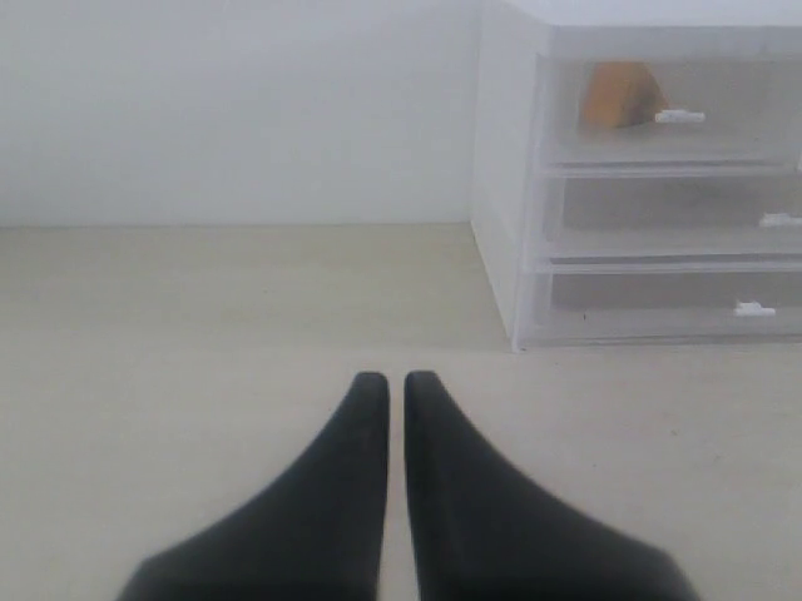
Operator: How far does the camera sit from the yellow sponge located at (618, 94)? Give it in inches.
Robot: 16.0 inches.
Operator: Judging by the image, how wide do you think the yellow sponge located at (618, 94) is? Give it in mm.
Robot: 51 millimeters.
